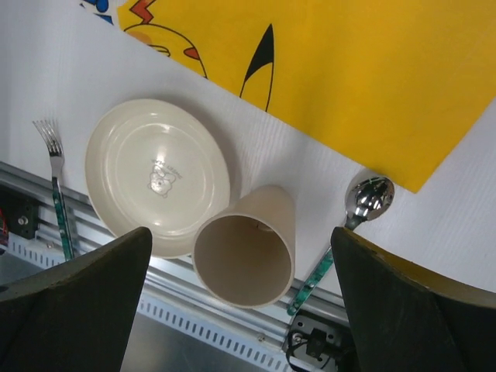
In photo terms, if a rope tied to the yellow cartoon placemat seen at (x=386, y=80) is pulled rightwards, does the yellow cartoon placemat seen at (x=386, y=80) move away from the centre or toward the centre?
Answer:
away from the centre
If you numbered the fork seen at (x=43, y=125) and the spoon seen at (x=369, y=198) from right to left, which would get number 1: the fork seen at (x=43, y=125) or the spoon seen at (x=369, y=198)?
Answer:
the spoon
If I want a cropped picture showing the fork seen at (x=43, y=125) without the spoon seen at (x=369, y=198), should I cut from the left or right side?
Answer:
right
